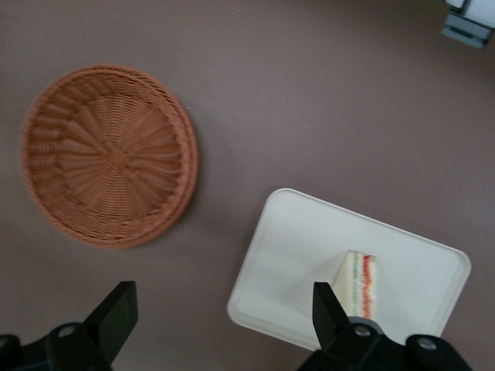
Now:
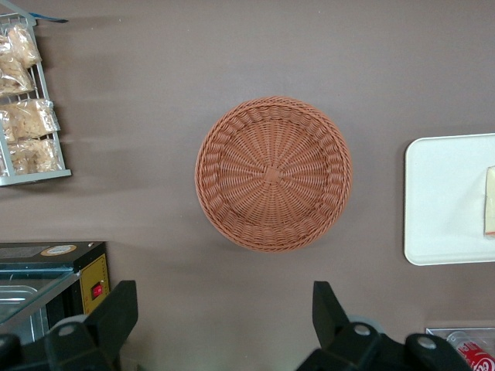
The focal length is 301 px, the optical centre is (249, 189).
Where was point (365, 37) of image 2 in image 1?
[274, 57]
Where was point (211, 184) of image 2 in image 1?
[46, 139]
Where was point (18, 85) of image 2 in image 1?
out of view
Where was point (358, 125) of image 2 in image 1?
[232, 146]
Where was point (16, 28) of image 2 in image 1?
out of view
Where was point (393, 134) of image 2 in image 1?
[264, 172]
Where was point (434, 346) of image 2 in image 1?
on the gripper
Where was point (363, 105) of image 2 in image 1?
[245, 128]
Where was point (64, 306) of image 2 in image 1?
out of view
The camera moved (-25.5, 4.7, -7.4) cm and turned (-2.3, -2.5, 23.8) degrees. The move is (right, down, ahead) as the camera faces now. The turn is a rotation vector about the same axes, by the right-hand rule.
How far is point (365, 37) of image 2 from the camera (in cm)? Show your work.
Same point in image 1: (274, 57)
Lens distortion: small
Corrected for the turn = (274, 57) rotated by (2.3, 2.5, -23.8) degrees = (228, 41)
Parallax in x = 228 - 365 = -137 px
Pixels from centre = 228 - 249 = -21 px
Depth = (focal length * move right - pixels from centre * move ahead) / parallax = (301 * (-25.5) - (-21) * (-7.4)) / (-137) = (-7675.5 - 155.4) / (-137) = -7830.9 / (-137) = 57.2 cm
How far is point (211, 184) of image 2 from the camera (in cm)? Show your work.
Same point in image 1: (46, 139)
Lens distortion: small
Corrected for the turn = (46, 139) rotated by (2.3, 2.5, -23.8) degrees = (59, 210)
Parallax in x = 59 - 211 = -152 px
Pixels from centre = 59 - 249 = -190 px
Depth = (focal length * move right - pixels from centre * move ahead) / parallax = (301 * (-25.5) - (-190) * (-7.4)) / (-152) = (-7675.5 - 1406) / (-152) = -9081.5 / (-152) = 59.7 cm
